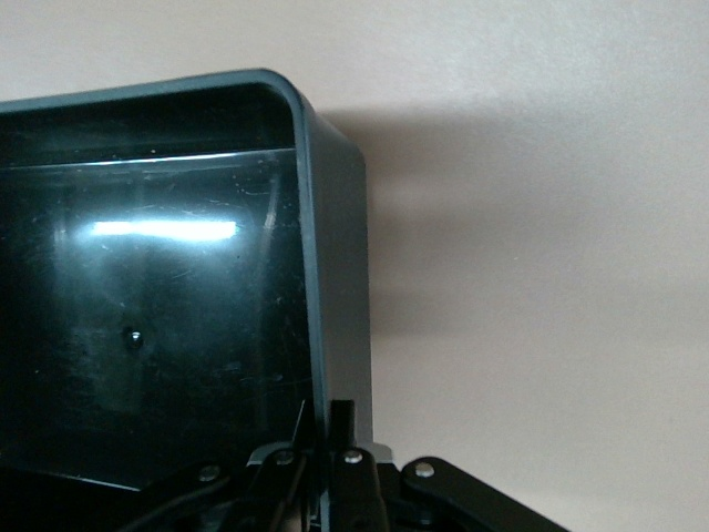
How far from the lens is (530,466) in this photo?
287 mm

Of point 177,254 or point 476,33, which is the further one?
point 177,254

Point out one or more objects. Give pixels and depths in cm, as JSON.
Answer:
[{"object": "wall", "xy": [337, 278], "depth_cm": 15.2}]

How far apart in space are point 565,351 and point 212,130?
22.7cm

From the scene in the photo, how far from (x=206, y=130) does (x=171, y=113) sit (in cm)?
3.0

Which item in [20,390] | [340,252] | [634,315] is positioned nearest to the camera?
[340,252]

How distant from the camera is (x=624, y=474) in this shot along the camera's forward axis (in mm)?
276

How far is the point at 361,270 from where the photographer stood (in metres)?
0.207

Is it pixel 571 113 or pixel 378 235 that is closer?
pixel 571 113

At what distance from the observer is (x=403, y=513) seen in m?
0.107

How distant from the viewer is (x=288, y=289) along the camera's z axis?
24.5 cm

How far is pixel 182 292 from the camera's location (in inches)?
10.31

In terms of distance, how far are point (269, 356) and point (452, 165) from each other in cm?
15.3

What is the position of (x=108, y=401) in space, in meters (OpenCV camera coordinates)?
(-0.174, 0.094, 0.297)

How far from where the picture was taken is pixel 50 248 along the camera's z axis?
27.4 cm

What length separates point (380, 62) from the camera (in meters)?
0.219

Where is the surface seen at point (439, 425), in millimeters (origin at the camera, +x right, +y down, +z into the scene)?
(56, 107, 290)

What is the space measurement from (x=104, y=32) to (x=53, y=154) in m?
0.077
